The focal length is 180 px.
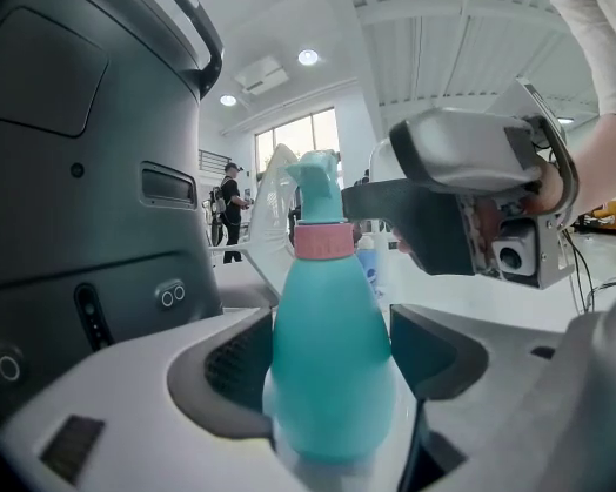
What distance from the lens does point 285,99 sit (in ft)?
13.365

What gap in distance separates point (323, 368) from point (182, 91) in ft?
1.450

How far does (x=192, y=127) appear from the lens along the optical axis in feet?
0.907

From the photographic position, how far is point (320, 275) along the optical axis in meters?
0.097

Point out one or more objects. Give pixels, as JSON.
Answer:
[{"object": "ceiling", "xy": [454, 31]}, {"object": "tall window", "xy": [302, 142]}]

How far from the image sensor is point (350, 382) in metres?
0.088

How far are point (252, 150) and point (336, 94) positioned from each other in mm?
3330

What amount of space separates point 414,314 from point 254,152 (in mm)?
6611

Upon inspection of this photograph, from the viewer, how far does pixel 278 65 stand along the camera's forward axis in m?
3.058

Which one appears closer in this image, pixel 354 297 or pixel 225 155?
pixel 354 297

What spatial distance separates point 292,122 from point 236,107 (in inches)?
76.27

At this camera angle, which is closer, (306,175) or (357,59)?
(306,175)

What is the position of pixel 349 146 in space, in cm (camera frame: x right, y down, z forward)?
(107.3, -263.9, 414.3)

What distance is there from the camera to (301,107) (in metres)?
4.363

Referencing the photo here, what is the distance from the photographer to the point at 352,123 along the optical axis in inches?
156.49

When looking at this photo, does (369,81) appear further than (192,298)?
Yes

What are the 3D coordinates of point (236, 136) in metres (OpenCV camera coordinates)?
(-2.693, -3.899, 5.593)

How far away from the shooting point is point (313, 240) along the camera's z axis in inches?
3.84
